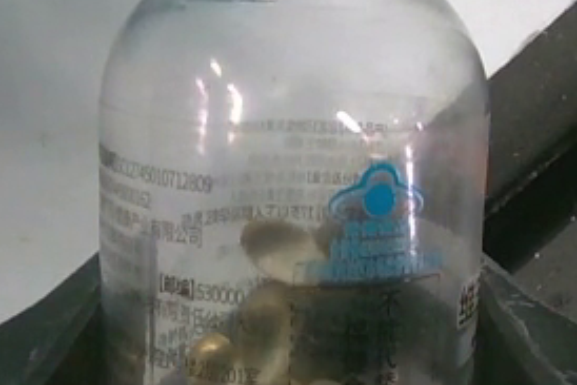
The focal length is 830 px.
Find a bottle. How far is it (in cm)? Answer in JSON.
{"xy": [291, 114], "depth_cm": 8.9}
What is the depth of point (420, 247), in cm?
9.4
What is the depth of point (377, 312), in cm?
9.2
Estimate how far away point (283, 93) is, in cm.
8.9
